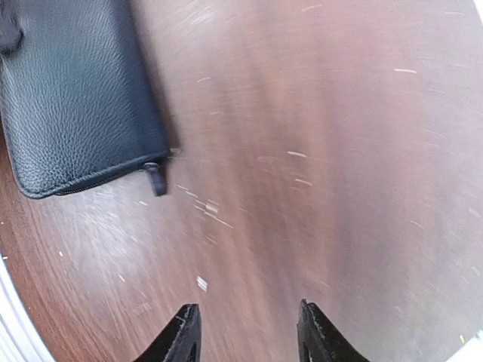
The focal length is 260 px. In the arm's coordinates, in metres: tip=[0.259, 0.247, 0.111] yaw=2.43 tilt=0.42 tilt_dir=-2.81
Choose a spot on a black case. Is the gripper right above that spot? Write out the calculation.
Black case: at (83, 126)
Where the gripper would land: (220, 246)
Gap right in the image ≈ -0.087 m
Gap up in the image ≈ 0.086 m
Image right, in the arm's axes = (cos(yaw), sin(yaw)) = (cos(2.43), sin(2.43)) = (-0.757, 0.653)
Image up, in the arm's axes = (-sin(yaw), cos(yaw)) = (-0.653, -0.757)
Move = gap right · image right + gap up · image up = -0.087 · (-0.757, 0.653) + 0.086 · (-0.653, -0.757) = (0.010, -0.122) m
Target = tip + move = (0.259, 0.247) + (0.010, -0.122) = (0.269, 0.125) m
Length of the move = √(0.010² + (-0.122)²) = 0.122 m
Lined up (within 0.02 m)? 0.122 ≥ 0.02, so no
